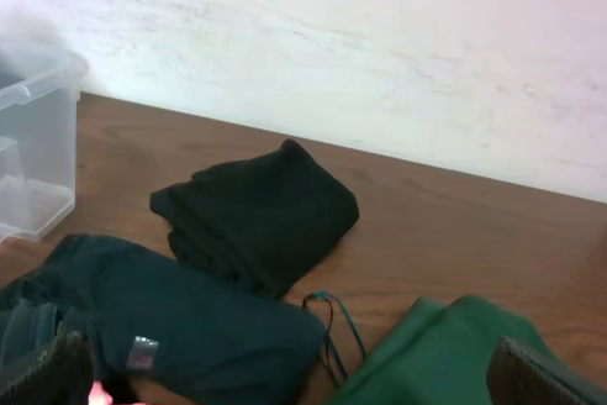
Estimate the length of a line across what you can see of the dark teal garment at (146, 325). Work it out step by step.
Real size ≈ 20.6 cm
Edge pixels: (4, 286), (309, 370)
Size in pixels = √((309 - 4)² + (370 - 286)²) = 316 px
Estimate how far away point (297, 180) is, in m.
0.39
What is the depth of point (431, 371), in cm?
22.8
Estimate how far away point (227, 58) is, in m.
0.57
